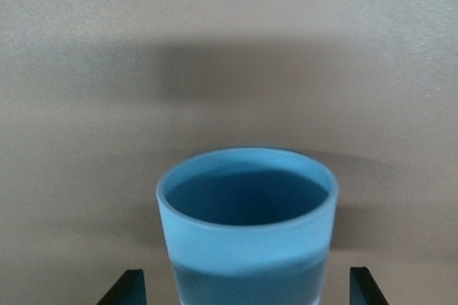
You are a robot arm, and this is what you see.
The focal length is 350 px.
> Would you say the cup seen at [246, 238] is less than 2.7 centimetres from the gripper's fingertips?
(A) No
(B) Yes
(A)
